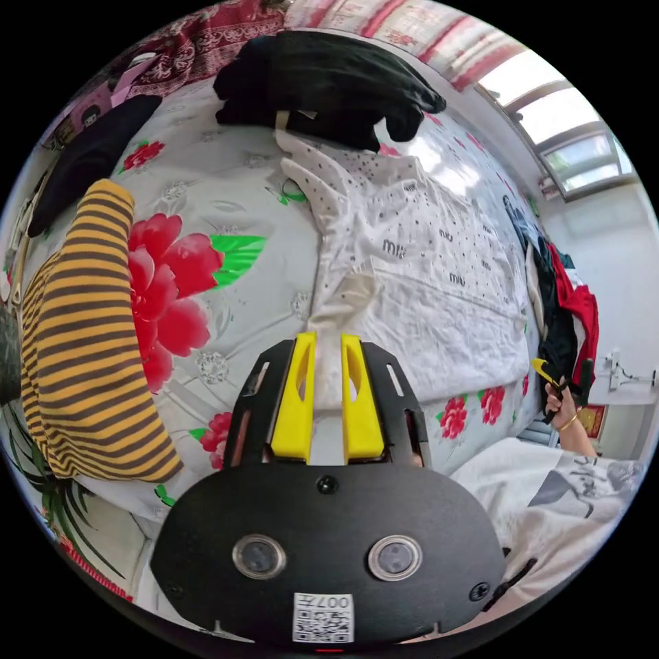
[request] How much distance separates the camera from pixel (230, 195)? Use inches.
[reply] Its depth is about 10.0 in.
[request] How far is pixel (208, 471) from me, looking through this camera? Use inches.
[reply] 8.3 in or so.
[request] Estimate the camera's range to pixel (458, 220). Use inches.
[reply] Its depth is about 18.2 in.
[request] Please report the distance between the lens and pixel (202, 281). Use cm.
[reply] Somewhere near 23.7 cm.
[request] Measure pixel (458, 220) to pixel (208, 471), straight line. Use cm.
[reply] Looks like 84.7 cm.
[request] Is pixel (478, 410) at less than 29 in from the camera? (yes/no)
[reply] yes
